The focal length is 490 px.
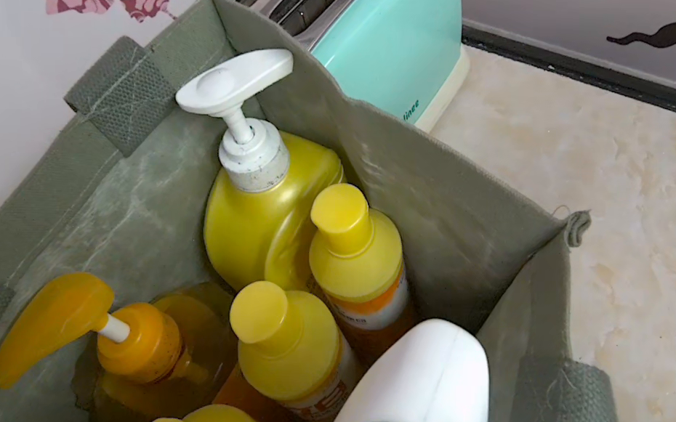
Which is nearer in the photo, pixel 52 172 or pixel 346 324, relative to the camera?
pixel 52 172

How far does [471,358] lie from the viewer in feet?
0.400

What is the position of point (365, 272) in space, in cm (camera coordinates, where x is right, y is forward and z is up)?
(1.7, 26.6, -3.1)

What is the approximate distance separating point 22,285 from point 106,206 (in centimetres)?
4.9

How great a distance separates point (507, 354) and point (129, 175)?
198 mm

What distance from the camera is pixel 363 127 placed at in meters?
0.232

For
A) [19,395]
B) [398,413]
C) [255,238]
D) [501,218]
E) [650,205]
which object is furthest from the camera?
[650,205]

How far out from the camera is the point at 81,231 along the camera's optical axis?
0.796 ft

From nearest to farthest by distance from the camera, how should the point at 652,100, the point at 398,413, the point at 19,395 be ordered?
1. the point at 398,413
2. the point at 19,395
3. the point at 652,100

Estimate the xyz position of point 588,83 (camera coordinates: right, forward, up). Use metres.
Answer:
(0.300, 0.560, 0.142)

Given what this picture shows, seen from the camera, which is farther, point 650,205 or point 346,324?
point 650,205

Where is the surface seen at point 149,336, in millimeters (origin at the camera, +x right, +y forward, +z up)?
(-91, 248, -58)

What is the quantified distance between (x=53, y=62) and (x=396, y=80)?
323 mm

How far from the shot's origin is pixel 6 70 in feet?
1.489

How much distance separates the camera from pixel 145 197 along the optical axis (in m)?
0.267

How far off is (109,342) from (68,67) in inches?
13.66

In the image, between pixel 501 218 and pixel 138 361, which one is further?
pixel 138 361

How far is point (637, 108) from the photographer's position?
52.0 centimetres

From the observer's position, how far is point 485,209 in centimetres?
21.0

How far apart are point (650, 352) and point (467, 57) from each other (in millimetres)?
351

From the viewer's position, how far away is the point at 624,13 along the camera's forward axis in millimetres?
559

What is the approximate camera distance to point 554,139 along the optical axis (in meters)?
0.519

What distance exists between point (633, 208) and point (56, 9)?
0.574 metres
